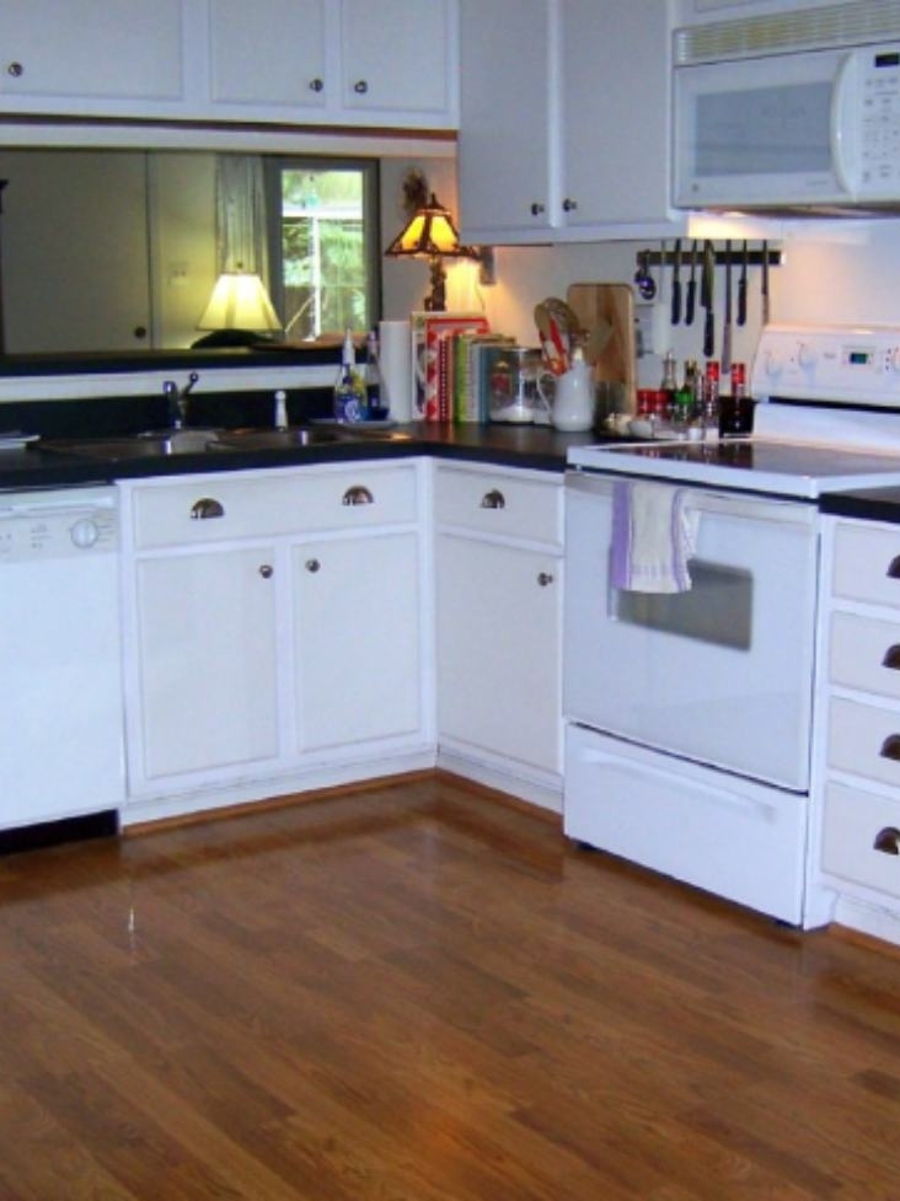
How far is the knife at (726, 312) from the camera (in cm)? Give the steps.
Edges: (728, 250), (723, 374)
Physical size across the line of sight ≈ 30.7 cm
Size in pixels = sqrt((728 - 723)^2 + (374 - 250)^2) = 124 px
Focal length ≈ 1730 px
Depth = focal length * physical size / size in pixels = 1730 * 30.7 / 124 = 428.3 cm
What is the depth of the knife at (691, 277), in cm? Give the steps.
Edges: (694, 240), (687, 326)
Physical size across the line of sight ≈ 21.7 cm
Size in pixels = sqrt((694 - 687)^2 + (326 - 240)^2) = 86 px
Depth = focal length * physical size / size in pixels = 1730 * 21.7 / 86 = 436.5 cm
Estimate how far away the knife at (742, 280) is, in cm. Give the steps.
Edges: (745, 243), (741, 326)
Physical size across the line of sight ≈ 20.6 cm
Size in pixels = sqrt((745 - 741)^2 + (326 - 243)^2) = 83 px
Depth = focal length * physical size / size in pixels = 1730 * 20.6 / 83 = 429.4 cm
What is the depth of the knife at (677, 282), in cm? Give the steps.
Edges: (677, 239), (675, 326)
Physical size across the line of sight ≈ 22.2 cm
Size in pixels = sqrt((677 - 675)^2 + (326 - 239)^2) = 87 px
Depth = focal length * physical size / size in pixels = 1730 * 22.2 / 87 = 441.4 cm
